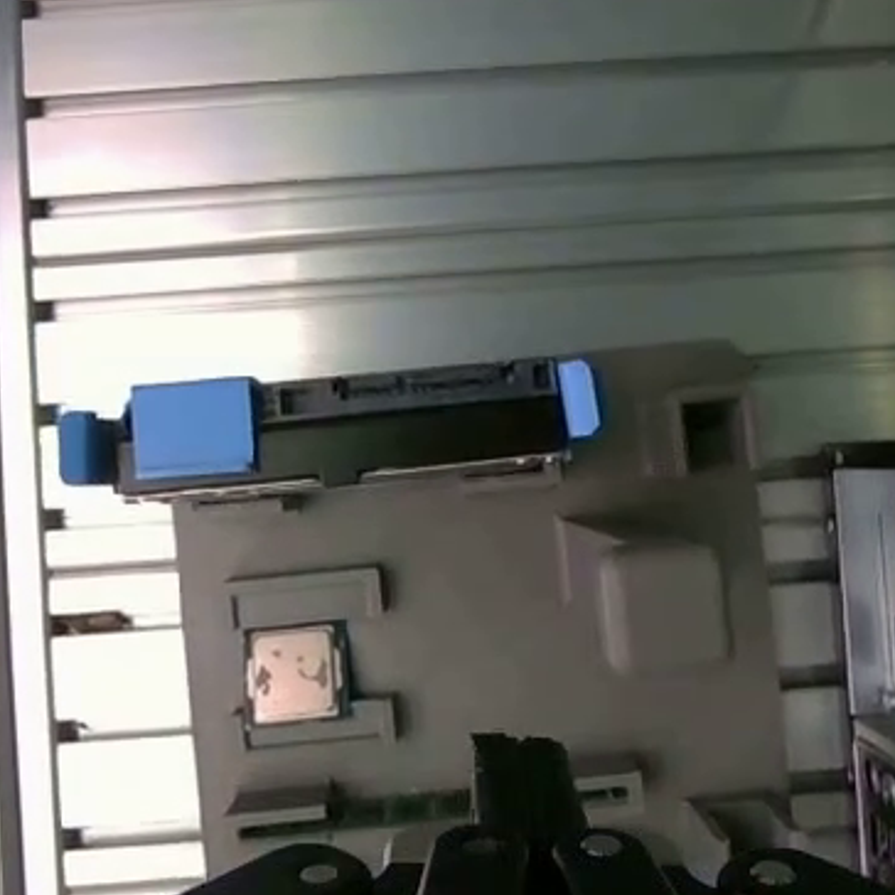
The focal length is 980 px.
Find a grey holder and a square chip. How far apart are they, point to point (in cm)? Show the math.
Grey holder: at (478, 569), depth ≈ 36.0 cm
Square chip: at (293, 677), depth ≈ 34.8 cm
Gap in the image plane ≈ 7.6 cm
Depth gap = 36.0 − 34.8 = 1.2 cm
Distance = √(gap in the image plane² + depth gap²) = √(7.6² + 1.2²) = 7.7 cm
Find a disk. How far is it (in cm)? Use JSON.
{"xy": [384, 402], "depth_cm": 21.5}
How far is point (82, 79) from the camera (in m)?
0.37
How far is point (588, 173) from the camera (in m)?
0.38
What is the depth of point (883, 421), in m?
0.37
